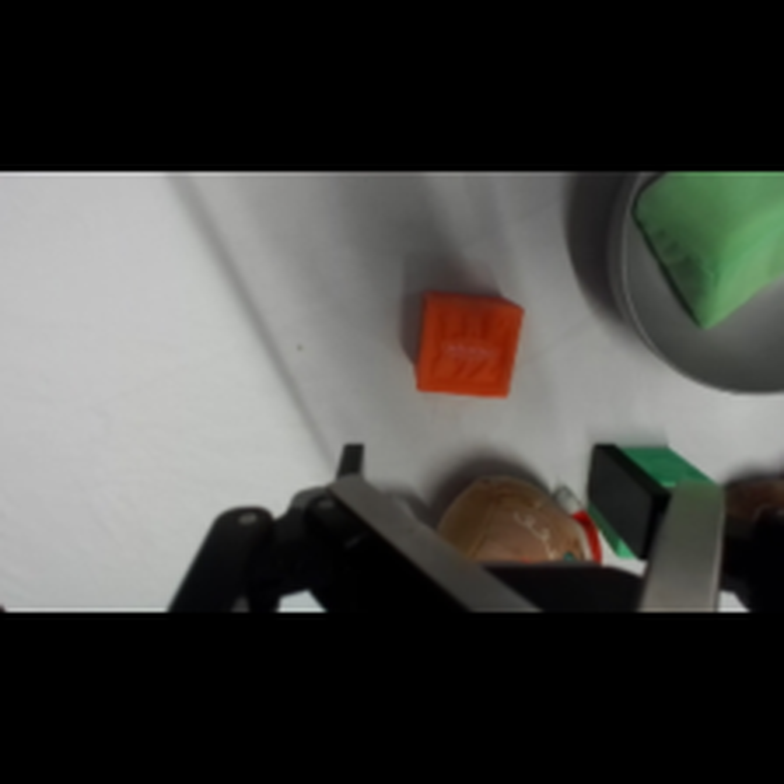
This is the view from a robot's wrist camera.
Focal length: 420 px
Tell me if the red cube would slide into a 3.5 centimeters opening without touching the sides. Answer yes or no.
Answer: no
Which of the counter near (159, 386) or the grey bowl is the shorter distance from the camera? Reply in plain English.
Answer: I'd say the grey bowl.
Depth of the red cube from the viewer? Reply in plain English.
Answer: Maybe 24.7 centimeters.
